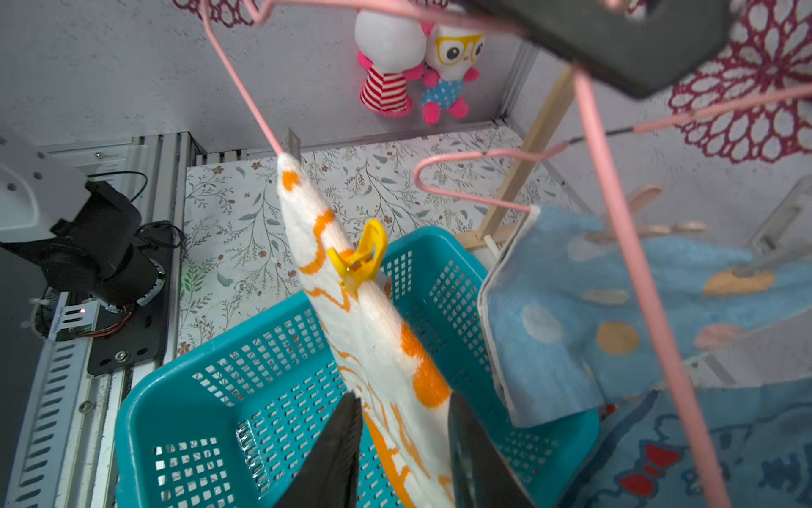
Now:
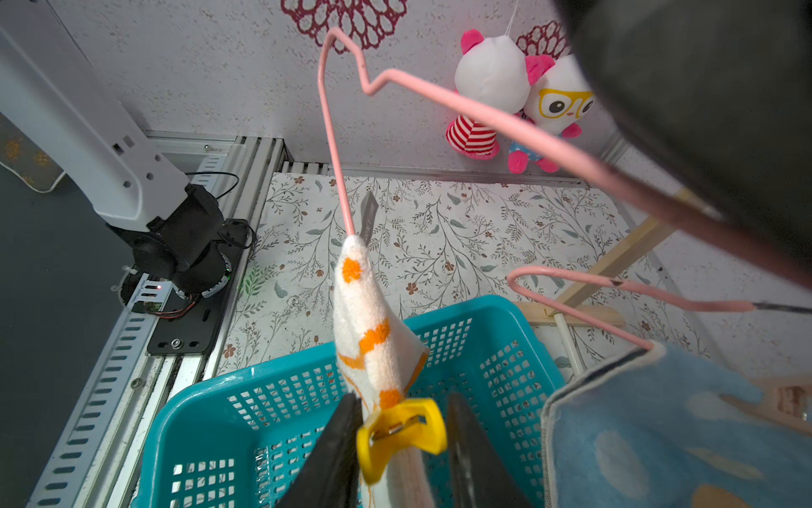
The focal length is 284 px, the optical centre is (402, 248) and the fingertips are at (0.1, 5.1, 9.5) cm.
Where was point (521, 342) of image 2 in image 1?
[456, 259]
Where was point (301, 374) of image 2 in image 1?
[263, 336]
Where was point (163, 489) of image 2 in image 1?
[146, 468]
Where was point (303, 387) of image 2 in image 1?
[268, 350]
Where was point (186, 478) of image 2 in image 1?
[169, 457]
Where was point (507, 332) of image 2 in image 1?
[443, 255]
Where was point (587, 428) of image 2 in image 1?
[514, 305]
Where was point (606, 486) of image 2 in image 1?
[532, 341]
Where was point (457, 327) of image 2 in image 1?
[400, 262]
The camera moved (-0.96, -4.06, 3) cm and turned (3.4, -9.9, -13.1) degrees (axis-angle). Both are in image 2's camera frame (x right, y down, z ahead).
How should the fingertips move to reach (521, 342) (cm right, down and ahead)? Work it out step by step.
In image 1: (456, 259)
Lens distortion: small, but non-square pixels can throw off triangulation
Depth ~ 30.8 cm
Right of the camera ~ 12.9 cm
Down from the camera ~ 9.5 cm
Offset = (right, down, depth) - fingertips = (12.9, 9.5, 30.8) - (0.1, 5.1, 9.5) = (12.8, 4.4, 21.3) cm
Between the fingers? no
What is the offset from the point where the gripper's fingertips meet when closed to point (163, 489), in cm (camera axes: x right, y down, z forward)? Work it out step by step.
In image 1: (146, 468)
Lens distortion: small
Without the rotation = (146, 468) rotated by (-3.4, 9.9, 13.1) degrees = (178, 409)
Shift in y = 409 - 489 = -80 px
Pixels from centre = 409 - 248 = 161 px
Depth = (focal length * move down - pixels from centre * move ahead) / shift = (284 * (-4.06) - 161 * 3) / (-80) = (-1153.04 - 483) / (-80) = -1636.04 / (-80) = 20.5 cm
Right of the camera ~ -17.3 cm
Down from the camera ~ 16.2 cm
Offset = (right, down, depth) - fingertips = (-17.3, 16.2, 20.5) - (0.1, 5.1, 9.5) = (-17.4, 11.1, 11.0) cm
Between the fingers? no
